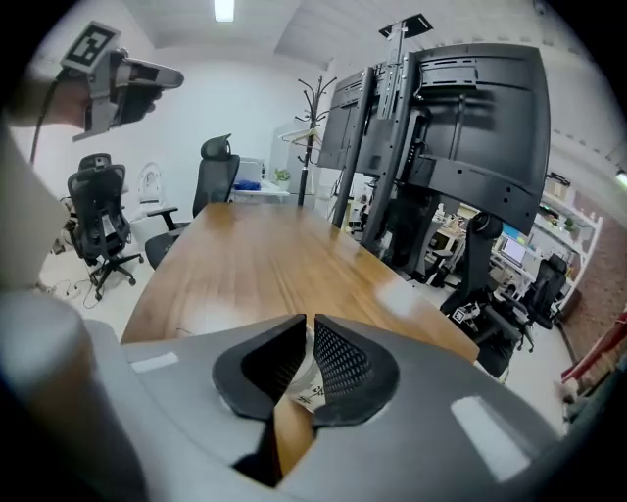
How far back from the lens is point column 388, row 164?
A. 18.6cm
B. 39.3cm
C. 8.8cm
B.

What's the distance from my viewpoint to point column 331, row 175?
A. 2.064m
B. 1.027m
A.

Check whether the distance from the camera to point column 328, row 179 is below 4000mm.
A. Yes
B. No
A.

